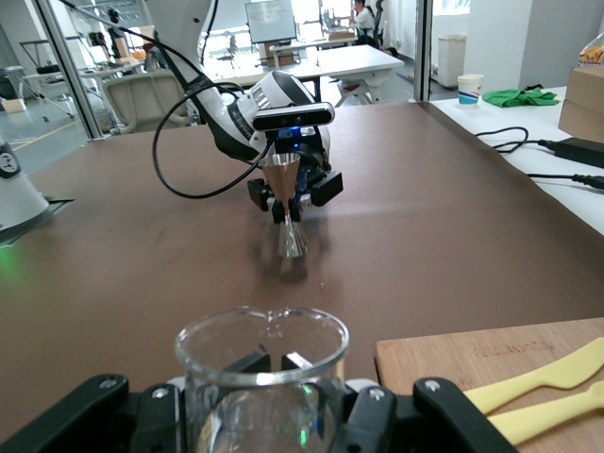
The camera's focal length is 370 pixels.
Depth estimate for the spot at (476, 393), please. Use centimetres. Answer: Close to 28.3 centimetres.
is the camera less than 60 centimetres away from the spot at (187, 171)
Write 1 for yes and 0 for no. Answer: 0
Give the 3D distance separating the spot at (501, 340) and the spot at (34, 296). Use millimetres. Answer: About 583 millimetres.
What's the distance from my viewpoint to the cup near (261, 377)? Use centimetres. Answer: It's about 10.6 centimetres away.
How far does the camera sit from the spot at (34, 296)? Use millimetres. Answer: Somewhere near 505 millimetres.
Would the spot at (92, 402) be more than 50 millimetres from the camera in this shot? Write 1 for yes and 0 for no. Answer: 1
